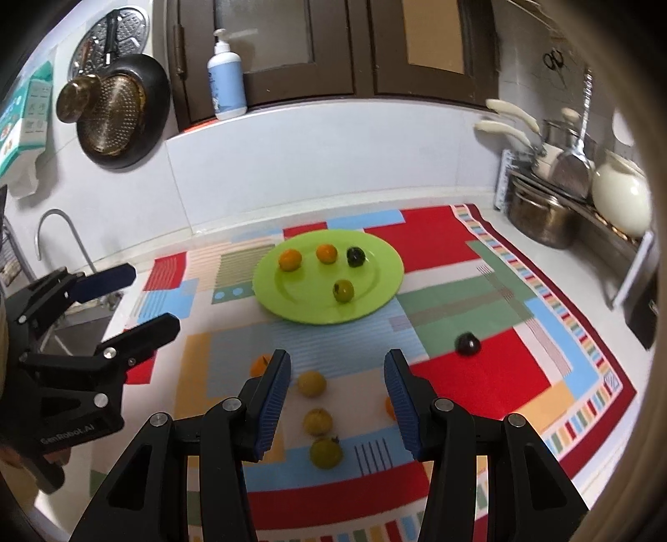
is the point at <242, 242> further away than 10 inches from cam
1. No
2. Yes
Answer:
2. Yes
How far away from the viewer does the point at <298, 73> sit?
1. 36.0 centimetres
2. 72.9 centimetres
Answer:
1. 36.0 centimetres
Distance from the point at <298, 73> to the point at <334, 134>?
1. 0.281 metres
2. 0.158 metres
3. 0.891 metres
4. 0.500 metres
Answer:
2. 0.158 metres
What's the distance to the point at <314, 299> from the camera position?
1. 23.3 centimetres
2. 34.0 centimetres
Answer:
2. 34.0 centimetres
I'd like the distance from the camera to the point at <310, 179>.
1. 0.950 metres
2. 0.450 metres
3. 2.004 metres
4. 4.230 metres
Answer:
2. 0.450 metres
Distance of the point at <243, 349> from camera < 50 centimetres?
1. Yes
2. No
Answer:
1. Yes
